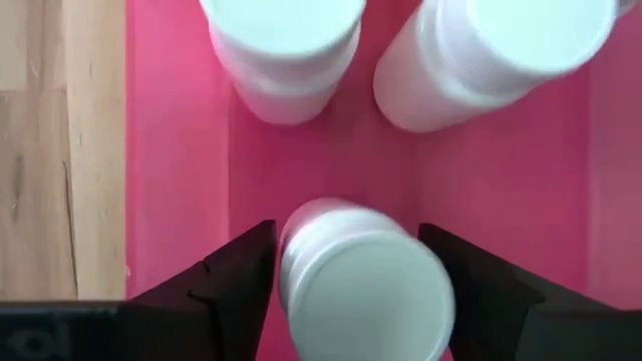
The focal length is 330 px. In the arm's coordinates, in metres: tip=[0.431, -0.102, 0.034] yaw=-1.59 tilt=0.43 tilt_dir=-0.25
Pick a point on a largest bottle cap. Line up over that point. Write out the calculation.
Largest bottle cap: at (514, 43)
Going straight down, the gripper lands at: (353, 239)
Error right in the image ≈ 0.027 m
Error up in the image ≈ 0.047 m
Image right, in the arm's axes = (cos(yaw), sin(yaw)) = (cos(-1.59), sin(-1.59)) = (-0.019, -1.000)
Image up, in the arm's axes = (-sin(yaw), cos(yaw)) = (1.000, -0.019)
Move = error right · image right + error up · image up = 0.027 · (-0.019, -1.000) + 0.047 · (1.000, -0.019) = (0.046, -0.028) m
Goal = tip + move = (0.431, -0.102) + (0.046, -0.028) = (0.477, -0.130) m
Length of the move = √(0.046² + (-0.028)²) = 0.054 m
Lined up before the move (within 0.02 m)? 0.054 ≥ 0.02, so no
